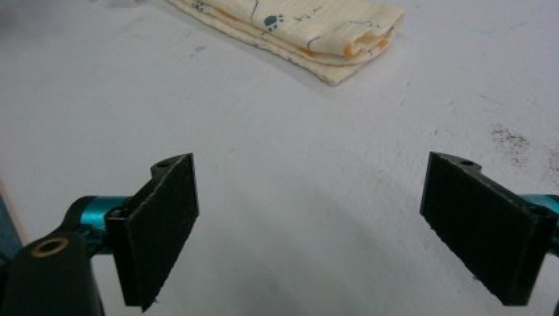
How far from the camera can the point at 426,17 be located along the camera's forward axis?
0.746ft

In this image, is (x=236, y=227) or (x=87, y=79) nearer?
(x=236, y=227)

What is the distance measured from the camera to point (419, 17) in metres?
0.228

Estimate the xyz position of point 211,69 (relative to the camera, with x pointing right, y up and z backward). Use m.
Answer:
(-0.052, 0.068, -0.219)

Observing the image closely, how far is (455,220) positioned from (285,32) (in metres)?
0.167

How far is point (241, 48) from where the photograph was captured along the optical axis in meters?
0.231

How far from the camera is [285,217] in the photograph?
0.140 meters

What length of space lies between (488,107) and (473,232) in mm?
124

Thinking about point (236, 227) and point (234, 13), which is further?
point (234, 13)

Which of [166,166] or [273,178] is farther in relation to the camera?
[273,178]

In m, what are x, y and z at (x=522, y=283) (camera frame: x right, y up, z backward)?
(0.056, -0.029, -0.066)

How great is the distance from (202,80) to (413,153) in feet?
0.497

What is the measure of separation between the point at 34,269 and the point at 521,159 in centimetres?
19.1

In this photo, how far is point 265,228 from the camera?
0.139 meters

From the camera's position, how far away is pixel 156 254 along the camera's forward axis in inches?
2.86

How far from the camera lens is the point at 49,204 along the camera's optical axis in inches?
6.41

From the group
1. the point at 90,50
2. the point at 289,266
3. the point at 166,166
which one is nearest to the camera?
the point at 166,166

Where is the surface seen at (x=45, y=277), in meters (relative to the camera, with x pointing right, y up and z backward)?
(-0.040, -0.021, -0.049)

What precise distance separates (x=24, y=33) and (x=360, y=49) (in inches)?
13.31

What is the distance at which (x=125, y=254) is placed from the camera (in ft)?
0.209

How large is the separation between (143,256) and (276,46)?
185mm

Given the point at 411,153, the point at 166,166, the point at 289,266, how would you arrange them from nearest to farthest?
the point at 166,166 < the point at 289,266 < the point at 411,153

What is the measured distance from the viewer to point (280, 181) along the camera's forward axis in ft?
0.502
